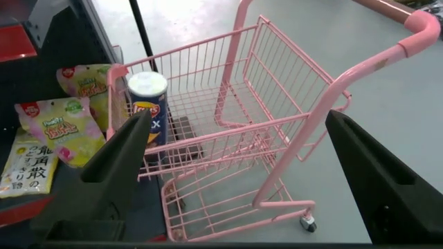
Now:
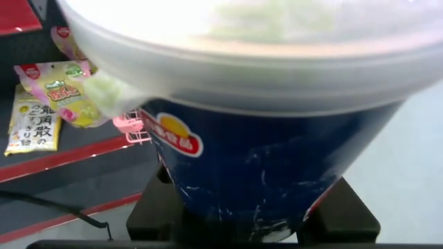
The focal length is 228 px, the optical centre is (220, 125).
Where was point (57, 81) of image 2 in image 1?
[55, 118]
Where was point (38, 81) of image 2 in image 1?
[37, 119]
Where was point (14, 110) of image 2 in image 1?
[11, 152]
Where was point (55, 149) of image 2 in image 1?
[47, 191]
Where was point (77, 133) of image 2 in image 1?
[73, 174]
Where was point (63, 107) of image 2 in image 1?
[60, 145]
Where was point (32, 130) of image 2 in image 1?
[26, 171]
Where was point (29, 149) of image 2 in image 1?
[19, 193]
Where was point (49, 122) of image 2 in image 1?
[45, 163]
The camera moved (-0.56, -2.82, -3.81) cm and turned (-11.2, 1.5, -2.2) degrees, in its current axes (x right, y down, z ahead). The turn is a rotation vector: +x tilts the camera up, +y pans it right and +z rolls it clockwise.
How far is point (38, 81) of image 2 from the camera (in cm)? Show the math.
Match in image 1: (37, 119)
Lens distortion: small
With the camera's turn undone = (37, 119) rotated by (11.2, -1.5, 2.2) degrees = (23, 65)
Disparity in y = 65 - 81 = -16 px
Pixels from centre = 65 - 125 = -60 px
Depth = (focal length * move down - pixels from centre * move ahead) / disparity = (228 * (-2.82) - (-60) * (-3.81)) / (-16) = (-642.96 - 228.6) / (-16) = -871.56 / (-16) = 54.5 cm
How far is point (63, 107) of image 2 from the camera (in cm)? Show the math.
Match in image 1: (60, 145)
Lens distortion: small
With the camera's turn undone = (60, 145) rotated by (11.2, -1.5, 2.2) degrees = (50, 94)
Disparity in x = 50 - 63 = -13 px
Pixels from centre = 50 - 220 = -170 px
Depth = (focal length * move right - pixels from centre * move ahead) / disparity = (228 * (-0.56) - (-170) * (-3.81)) / (-13) = (-127.68 - 647.7) / (-13) = -775.38 / (-13) = 59.6 cm
